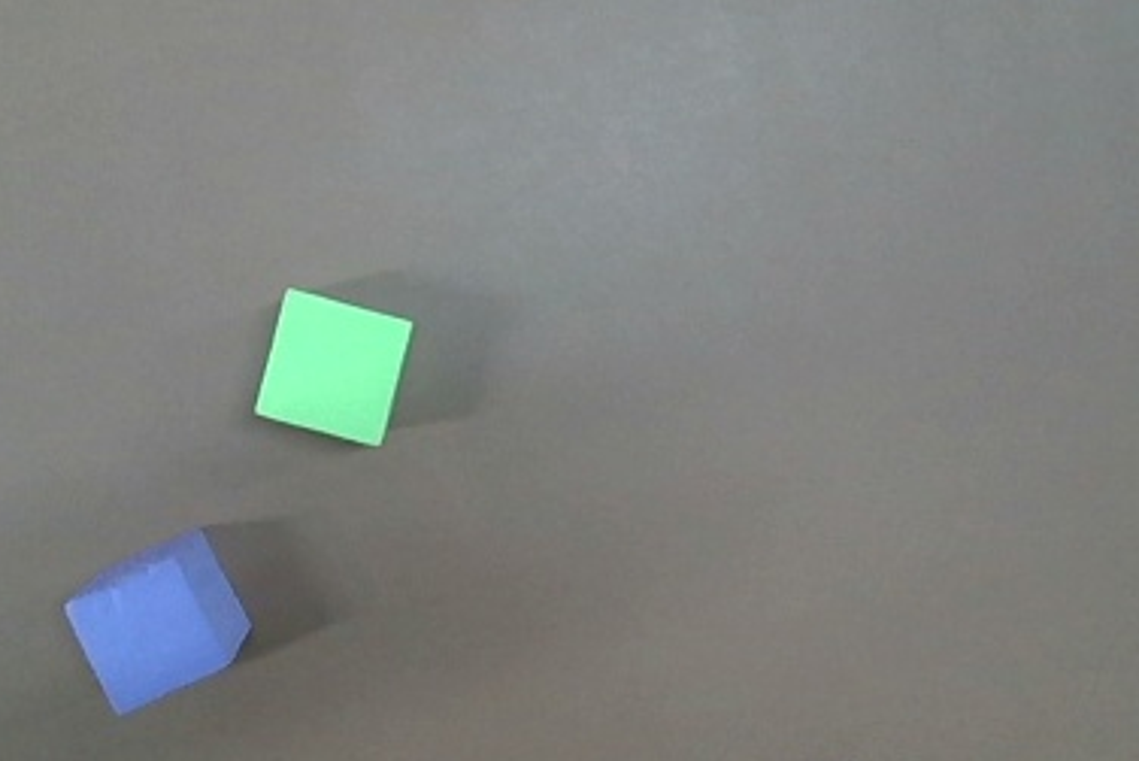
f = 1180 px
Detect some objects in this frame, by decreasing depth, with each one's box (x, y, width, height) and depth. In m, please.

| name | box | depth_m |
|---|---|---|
| blue cube | [67, 531, 184, 185] | 0.545 |
| green cube | [254, 291, 158, 155] | 0.545 |

